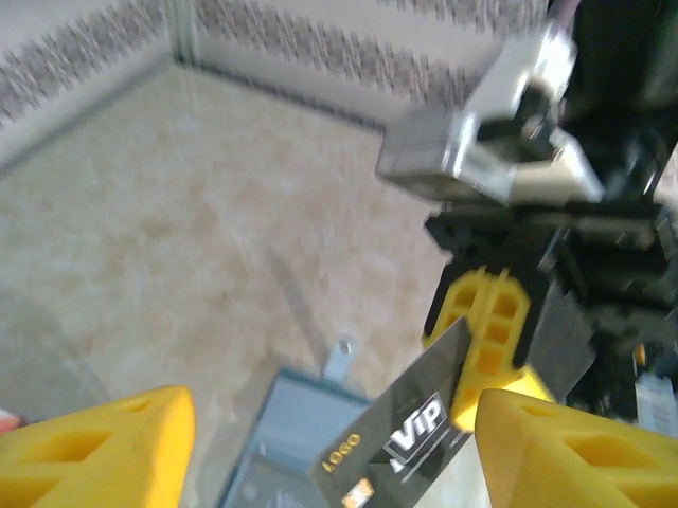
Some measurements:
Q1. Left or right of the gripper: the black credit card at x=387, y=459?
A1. Should be right.

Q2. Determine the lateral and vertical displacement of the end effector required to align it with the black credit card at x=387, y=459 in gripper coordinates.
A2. It's 0.7in to the right and 2.4in down in the gripper's frame.

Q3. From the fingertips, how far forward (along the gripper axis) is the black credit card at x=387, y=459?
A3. Around 1.3in to go.

